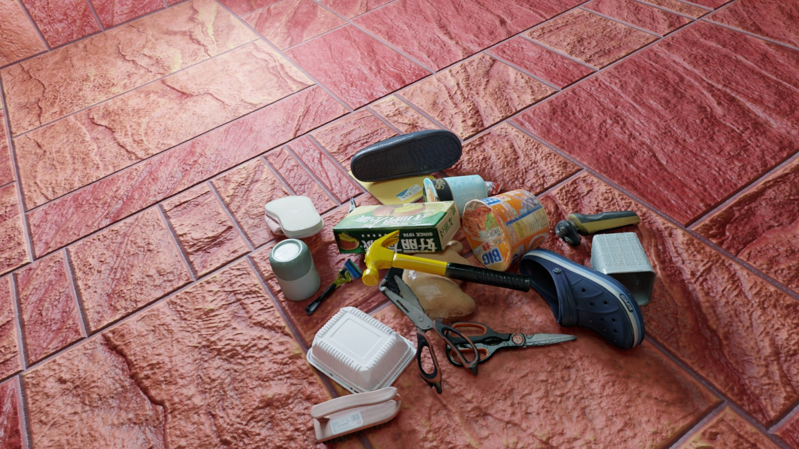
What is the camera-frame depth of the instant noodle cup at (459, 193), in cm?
123.6
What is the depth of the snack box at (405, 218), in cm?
116.7
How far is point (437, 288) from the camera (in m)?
1.065
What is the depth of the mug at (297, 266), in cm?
116.0
